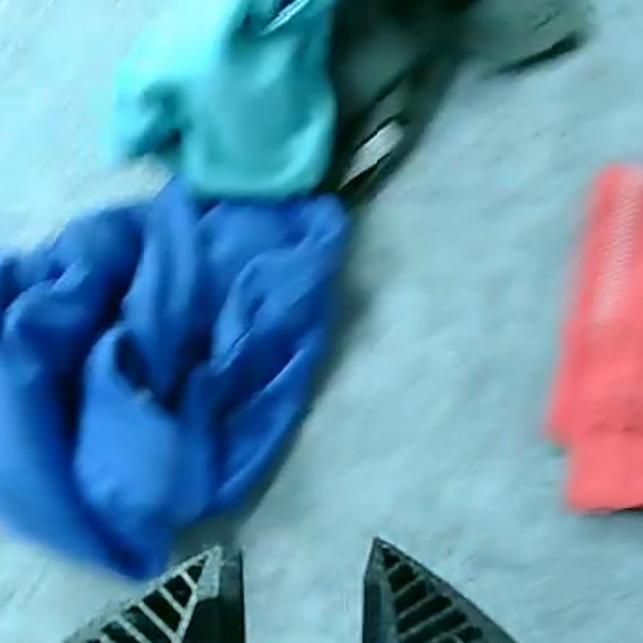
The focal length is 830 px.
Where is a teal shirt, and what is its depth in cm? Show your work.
Location: (237, 99)
Opposite edges: (115, 97), (336, 100)
Size in pixels = sqrt((336 - 115)^2 + (100 - 97)^2) = 221 px
Physical size: about 8.9 cm
Depth = focal length * physical size / size in pixels = 830 * 8.9 / 221 = 33.4 cm
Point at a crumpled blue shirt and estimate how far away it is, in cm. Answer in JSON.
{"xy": [146, 383], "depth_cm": 29.8}
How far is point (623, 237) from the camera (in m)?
0.29
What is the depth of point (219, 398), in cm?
30.7
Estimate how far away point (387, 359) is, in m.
0.32
